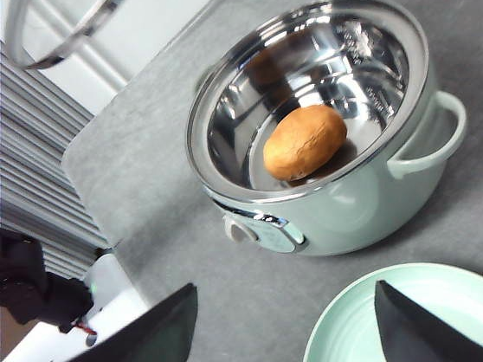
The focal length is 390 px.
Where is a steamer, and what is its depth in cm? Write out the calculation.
Position in the image: (346, 203)
Endpoints: (207, 193), (433, 71)
Size in pixels = sqrt((433 - 207)^2 + (193 - 71)^2) = 257 px
Actual size: about 21.6 cm
Distance = focal length * actual size / size in pixels = 390 * 21.6 / 257 = 32.8 cm
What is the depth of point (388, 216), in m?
0.344
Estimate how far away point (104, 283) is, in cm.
54.6
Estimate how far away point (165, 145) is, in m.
0.644
